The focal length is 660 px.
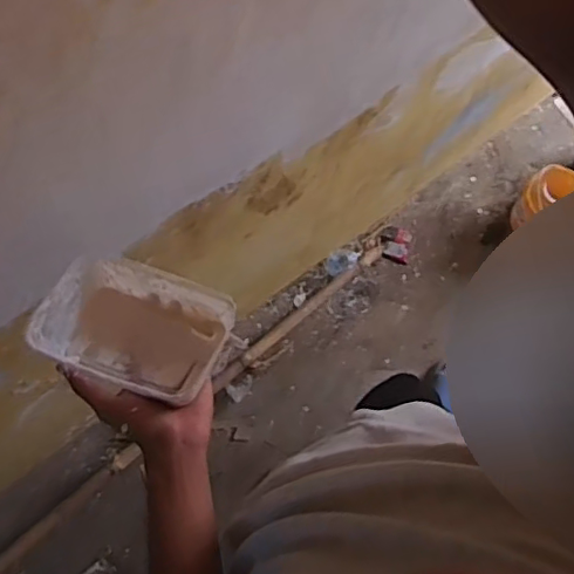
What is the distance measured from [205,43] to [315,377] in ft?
3.585

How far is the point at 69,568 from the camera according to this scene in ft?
4.833

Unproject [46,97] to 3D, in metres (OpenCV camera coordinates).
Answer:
(-0.208, -0.163, 0.575)

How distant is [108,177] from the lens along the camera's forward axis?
72.1 centimetres

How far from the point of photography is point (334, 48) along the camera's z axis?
0.875m

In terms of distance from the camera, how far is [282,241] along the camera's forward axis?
1.353 metres

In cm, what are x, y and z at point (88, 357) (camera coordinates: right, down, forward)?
(-19.1, 6.8, 63.5)

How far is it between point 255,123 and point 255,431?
0.901 metres

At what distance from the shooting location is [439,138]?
66.47 inches

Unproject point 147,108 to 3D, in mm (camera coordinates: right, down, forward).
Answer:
(-140, -179, 667)

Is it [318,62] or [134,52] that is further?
[318,62]

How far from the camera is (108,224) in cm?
79.8

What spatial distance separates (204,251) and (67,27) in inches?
22.32

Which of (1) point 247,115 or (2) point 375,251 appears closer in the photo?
(1) point 247,115

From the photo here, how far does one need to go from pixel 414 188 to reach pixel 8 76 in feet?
4.348

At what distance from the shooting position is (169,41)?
1.995ft

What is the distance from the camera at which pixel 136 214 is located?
2.721ft

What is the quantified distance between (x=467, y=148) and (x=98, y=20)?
1.438m

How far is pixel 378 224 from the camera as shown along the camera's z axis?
1.724m

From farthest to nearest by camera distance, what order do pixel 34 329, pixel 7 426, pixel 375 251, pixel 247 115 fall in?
pixel 375 251
pixel 7 426
pixel 247 115
pixel 34 329

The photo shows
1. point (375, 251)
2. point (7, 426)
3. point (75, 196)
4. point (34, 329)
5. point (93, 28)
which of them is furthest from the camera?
point (375, 251)

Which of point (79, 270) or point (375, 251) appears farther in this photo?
point (375, 251)

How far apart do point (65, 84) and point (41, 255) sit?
0.849 feet
